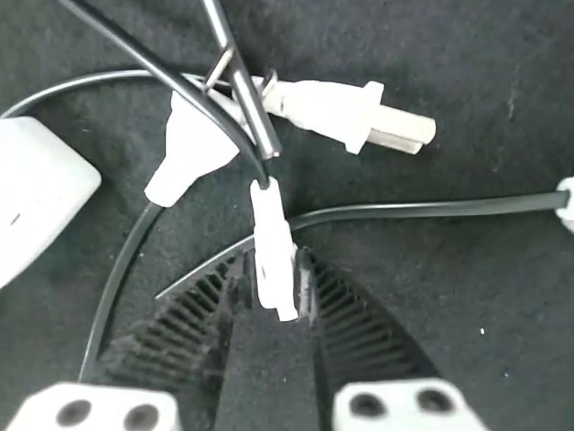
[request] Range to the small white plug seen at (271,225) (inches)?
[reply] 4.8 inches.
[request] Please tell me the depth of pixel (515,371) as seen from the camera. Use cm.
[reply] 15.5 centimeters.
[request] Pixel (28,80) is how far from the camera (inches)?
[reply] 4.8 inches.
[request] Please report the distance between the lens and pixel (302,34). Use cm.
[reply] 11.4 centimeters.
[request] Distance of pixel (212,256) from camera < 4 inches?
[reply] No.
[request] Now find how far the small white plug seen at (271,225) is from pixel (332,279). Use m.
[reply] 0.024 meters.
